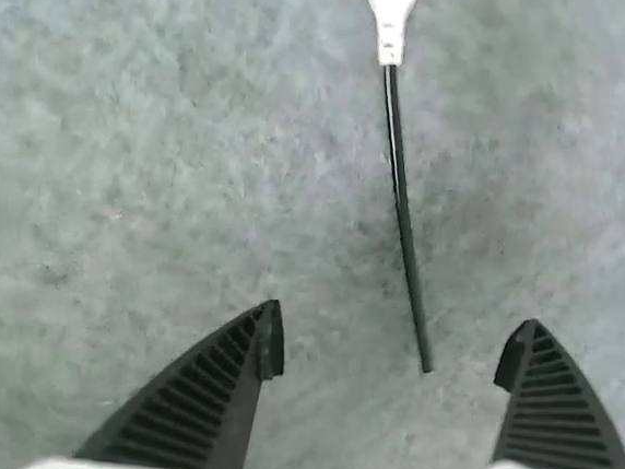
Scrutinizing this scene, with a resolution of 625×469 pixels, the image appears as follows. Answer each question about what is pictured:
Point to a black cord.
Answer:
(404, 227)

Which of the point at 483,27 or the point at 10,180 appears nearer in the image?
the point at 10,180

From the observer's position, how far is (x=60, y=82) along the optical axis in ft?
0.60

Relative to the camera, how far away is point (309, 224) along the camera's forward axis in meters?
0.21

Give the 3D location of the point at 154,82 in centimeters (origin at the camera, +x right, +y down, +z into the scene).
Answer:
(-6.0, -5.8, 18.8)

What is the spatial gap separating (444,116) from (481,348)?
0.12 metres

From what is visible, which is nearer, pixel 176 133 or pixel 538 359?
pixel 538 359

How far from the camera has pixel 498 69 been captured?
0.733ft

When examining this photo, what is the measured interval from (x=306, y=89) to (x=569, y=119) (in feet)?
0.43

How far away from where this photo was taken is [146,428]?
0.09 m

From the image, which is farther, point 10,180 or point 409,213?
point 409,213

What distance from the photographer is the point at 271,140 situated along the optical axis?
20.3 centimetres

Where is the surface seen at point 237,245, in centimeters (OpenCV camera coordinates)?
(-3.1, 0.5, 20.8)

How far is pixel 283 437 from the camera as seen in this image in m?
0.23

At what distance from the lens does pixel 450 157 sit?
226 millimetres

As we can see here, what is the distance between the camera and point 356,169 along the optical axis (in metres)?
0.21

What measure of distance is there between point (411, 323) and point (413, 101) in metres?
0.10

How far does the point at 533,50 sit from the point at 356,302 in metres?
0.14
